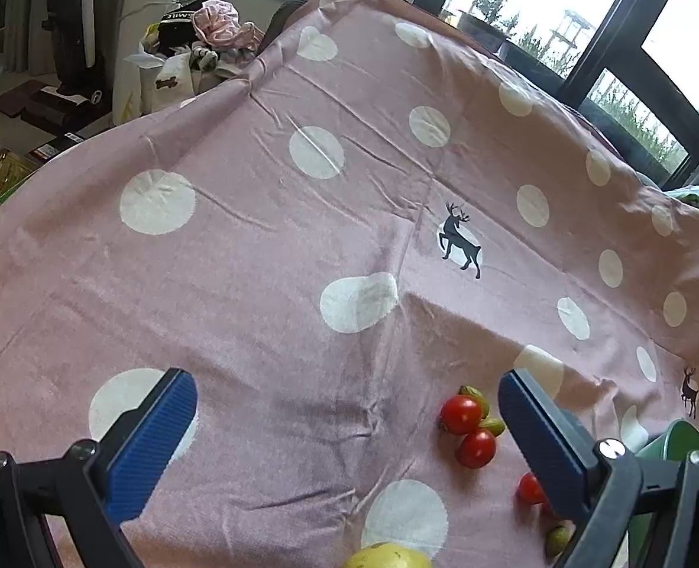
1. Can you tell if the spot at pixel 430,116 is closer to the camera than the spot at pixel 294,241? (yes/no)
No
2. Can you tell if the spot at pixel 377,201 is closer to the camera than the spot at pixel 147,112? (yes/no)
Yes
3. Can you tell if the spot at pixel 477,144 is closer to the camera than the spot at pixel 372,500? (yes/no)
No
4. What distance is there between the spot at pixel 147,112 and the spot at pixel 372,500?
603 mm
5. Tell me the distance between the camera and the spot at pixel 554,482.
69 mm
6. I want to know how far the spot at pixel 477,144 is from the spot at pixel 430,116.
82 mm
